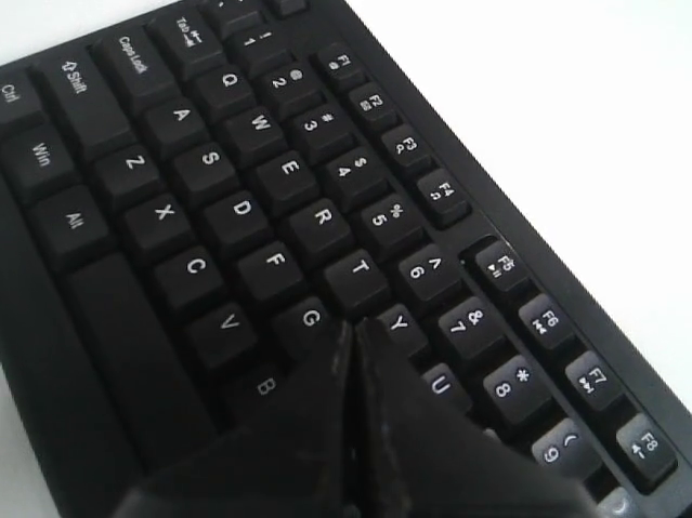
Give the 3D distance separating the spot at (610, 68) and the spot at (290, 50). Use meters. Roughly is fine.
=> 0.14 metres
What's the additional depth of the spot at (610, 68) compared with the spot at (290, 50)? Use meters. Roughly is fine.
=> 0.04 metres
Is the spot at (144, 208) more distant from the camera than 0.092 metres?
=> yes
